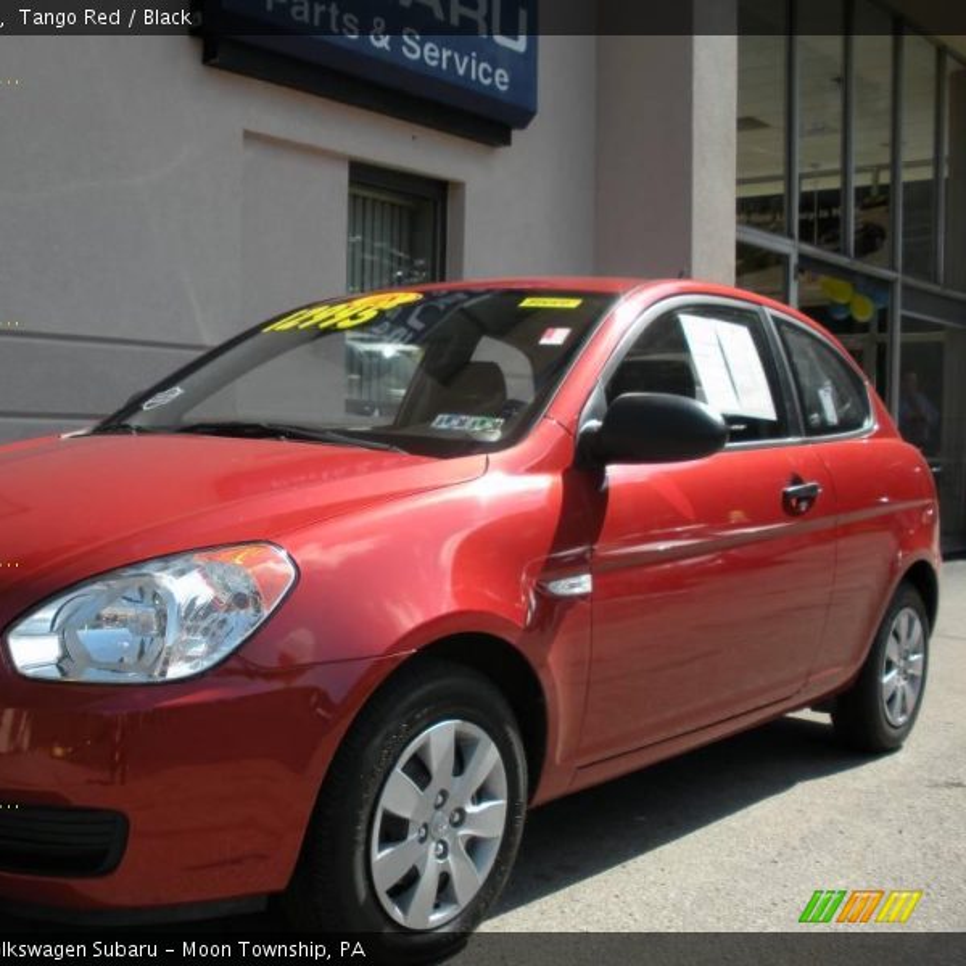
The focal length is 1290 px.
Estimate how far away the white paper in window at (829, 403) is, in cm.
454.3
